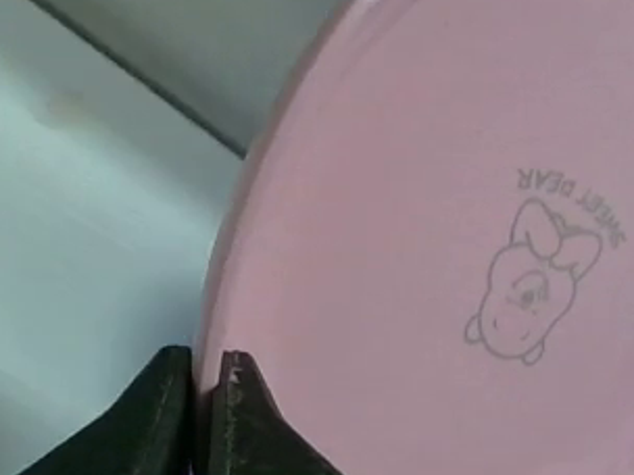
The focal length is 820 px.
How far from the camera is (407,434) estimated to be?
191 mm

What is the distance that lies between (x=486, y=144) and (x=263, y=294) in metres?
0.06

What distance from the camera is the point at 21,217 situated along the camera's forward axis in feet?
1.43

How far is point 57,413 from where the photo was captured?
416mm

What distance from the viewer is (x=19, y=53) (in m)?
0.47

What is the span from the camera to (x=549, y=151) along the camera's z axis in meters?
0.19

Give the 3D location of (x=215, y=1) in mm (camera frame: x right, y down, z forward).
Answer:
(-59, -137, 477)

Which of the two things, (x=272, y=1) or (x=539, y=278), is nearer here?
(x=539, y=278)

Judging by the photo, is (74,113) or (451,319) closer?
(451,319)

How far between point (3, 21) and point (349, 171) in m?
0.38

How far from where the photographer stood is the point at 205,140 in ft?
1.78

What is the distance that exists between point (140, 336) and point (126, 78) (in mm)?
166

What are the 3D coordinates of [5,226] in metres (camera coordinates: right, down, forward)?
(-0.167, -0.006, 0.426)

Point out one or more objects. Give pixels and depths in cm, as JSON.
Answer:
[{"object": "plate", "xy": [584, 165], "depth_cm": 19.3}]

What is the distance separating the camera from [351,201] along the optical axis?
0.526 ft

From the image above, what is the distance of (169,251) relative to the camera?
0.49 metres

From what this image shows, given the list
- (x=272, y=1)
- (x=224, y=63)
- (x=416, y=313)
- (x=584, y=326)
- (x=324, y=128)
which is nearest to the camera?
(x=324, y=128)

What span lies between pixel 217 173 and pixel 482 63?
0.39m
